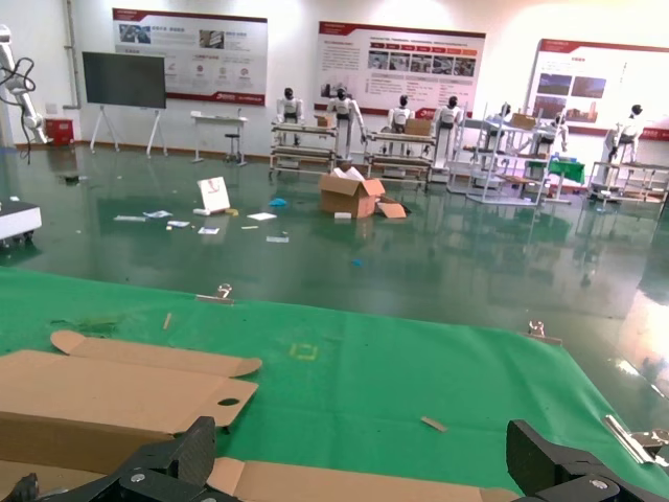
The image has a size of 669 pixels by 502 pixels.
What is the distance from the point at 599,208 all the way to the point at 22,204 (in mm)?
5291

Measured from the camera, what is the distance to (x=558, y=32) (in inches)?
160.65

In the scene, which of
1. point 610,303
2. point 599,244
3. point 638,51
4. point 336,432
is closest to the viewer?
point 336,432

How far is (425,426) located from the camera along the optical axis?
492 millimetres

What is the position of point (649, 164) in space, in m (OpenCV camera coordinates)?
(3.302, -0.939, 4.271)

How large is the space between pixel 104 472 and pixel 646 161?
5357mm

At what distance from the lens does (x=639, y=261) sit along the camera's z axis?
10.279 feet

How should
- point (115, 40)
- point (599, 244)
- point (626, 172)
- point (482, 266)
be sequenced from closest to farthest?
point (482, 266)
point (599, 244)
point (626, 172)
point (115, 40)

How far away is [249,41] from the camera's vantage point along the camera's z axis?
4724 millimetres

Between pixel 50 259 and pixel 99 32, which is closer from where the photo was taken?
pixel 50 259

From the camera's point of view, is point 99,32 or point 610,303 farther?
point 99,32

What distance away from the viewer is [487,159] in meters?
4.495

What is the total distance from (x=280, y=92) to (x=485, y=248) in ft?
10.063

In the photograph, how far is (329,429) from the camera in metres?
0.475

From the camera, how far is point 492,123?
419.0 cm

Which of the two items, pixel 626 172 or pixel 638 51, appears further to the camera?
pixel 626 172

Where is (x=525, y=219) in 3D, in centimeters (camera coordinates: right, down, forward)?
(182.9, -33.5, 395.7)

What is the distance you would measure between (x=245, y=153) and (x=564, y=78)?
371.2 centimetres

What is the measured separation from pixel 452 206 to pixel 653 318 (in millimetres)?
2290

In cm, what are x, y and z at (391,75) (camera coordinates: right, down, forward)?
(60.5, -196.6, 451.1)

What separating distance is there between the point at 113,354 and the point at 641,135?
521.6 centimetres

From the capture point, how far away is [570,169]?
423.1cm

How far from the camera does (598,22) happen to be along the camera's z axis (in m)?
3.992
